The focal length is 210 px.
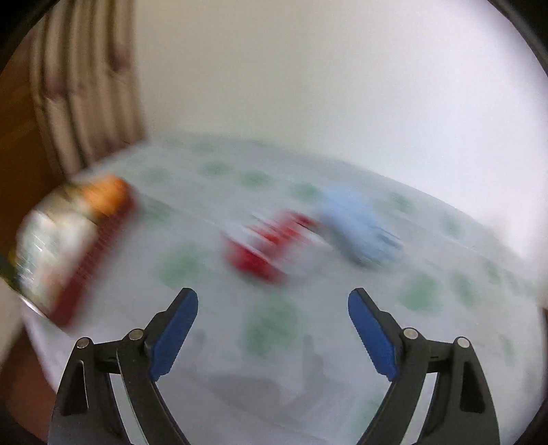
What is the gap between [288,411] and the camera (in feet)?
0.39

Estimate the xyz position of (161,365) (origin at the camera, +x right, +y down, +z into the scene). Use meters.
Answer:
(-0.042, 0.049, 0.059)

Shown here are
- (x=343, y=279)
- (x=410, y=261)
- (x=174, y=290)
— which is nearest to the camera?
(x=174, y=290)

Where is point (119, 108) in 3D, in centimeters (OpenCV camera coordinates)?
(-61.7, -50.1, 56.5)

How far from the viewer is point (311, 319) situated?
185mm

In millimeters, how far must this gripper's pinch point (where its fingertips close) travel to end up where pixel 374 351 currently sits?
72

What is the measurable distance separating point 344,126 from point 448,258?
1.064ft

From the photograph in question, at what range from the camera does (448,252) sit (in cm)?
26.0

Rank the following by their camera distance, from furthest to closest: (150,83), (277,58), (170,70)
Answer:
(150,83)
(170,70)
(277,58)

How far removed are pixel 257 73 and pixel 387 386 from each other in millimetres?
584

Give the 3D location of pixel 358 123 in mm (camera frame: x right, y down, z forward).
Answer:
(174, -225, 366)

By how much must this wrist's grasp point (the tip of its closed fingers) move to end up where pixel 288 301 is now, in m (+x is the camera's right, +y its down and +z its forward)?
(0.014, 0.030, 0.069)

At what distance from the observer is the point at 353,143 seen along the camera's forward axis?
0.40 m

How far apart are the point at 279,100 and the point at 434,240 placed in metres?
0.43

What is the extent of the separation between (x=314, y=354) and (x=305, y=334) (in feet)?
0.07

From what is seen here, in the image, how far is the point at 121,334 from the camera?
148 millimetres

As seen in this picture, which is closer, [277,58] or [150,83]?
[277,58]

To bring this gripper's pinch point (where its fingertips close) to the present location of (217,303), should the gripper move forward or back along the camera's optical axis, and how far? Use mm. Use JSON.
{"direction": "forward", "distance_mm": 62}

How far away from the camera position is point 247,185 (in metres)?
0.35

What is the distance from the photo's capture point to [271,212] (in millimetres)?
302

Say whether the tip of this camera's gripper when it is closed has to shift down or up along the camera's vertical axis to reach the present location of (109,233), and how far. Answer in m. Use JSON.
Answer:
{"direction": "up", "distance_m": 0.036}

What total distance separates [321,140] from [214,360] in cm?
45.0

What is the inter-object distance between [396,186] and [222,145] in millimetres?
414

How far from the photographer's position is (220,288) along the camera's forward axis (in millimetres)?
204

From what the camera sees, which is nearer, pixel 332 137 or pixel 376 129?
pixel 376 129

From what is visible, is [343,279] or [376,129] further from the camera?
[376,129]

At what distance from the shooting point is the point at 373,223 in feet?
0.80
